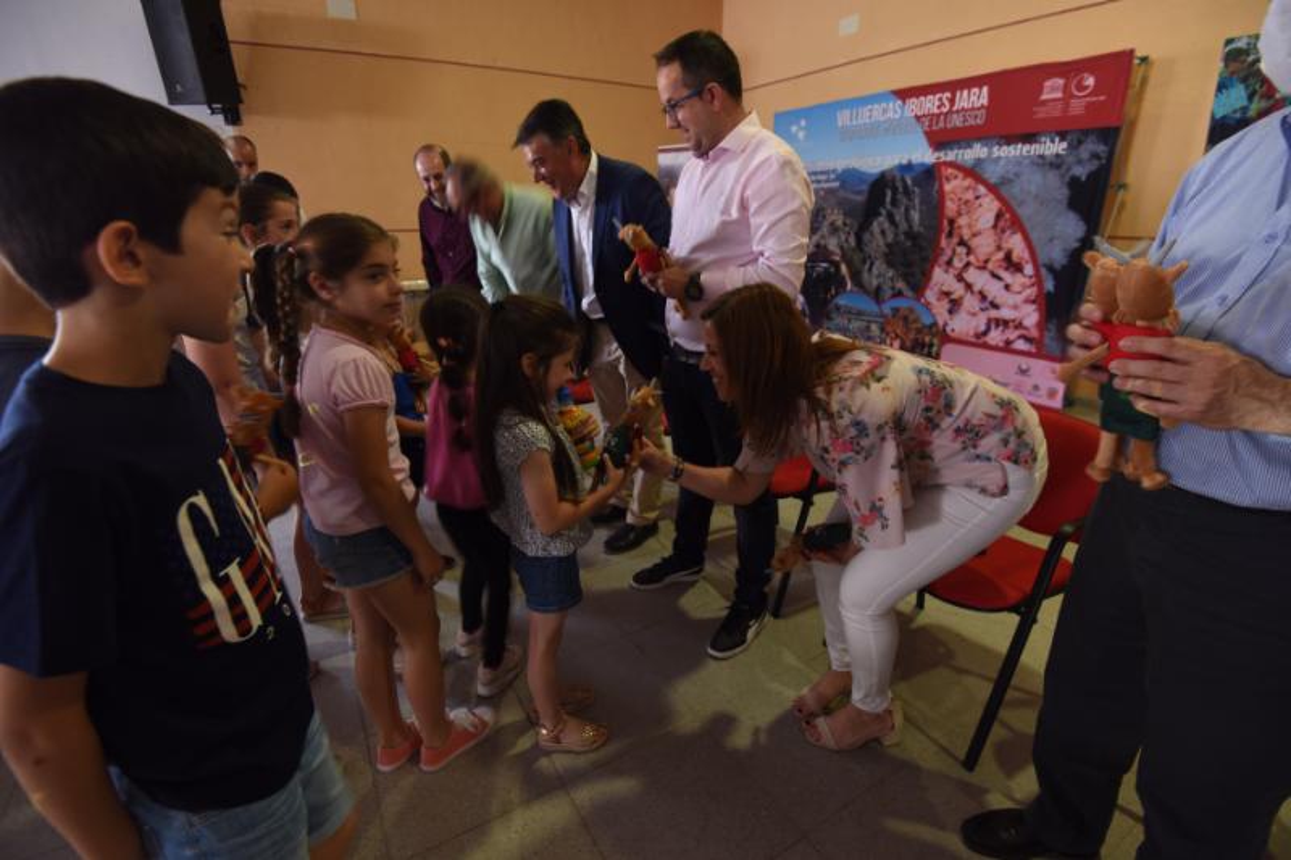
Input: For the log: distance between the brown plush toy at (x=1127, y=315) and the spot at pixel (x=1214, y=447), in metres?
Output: About 0.22 metres.
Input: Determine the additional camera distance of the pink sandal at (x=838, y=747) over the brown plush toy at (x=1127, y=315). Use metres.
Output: About 0.66 metres.
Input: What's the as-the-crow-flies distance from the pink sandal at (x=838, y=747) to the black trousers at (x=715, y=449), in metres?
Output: About 0.76 metres.
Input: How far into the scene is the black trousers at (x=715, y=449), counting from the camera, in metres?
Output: About 1.86 metres.
